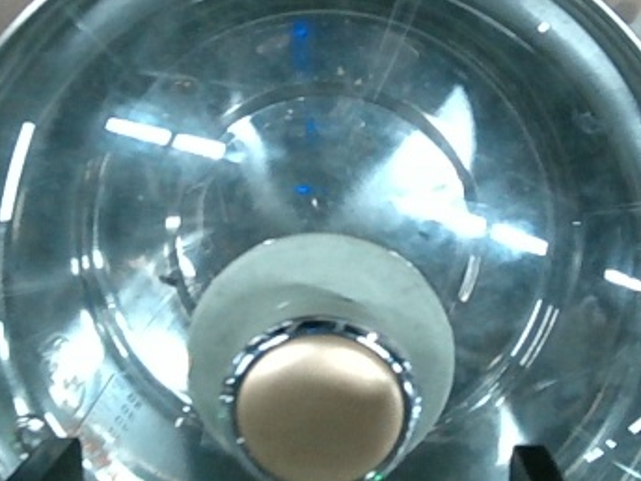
Not the length, the width: how wide is the tan knob (inches)? Just the number. 1.4
What distance separates the tan knob from the camera (inches)? Just the number. 6.0
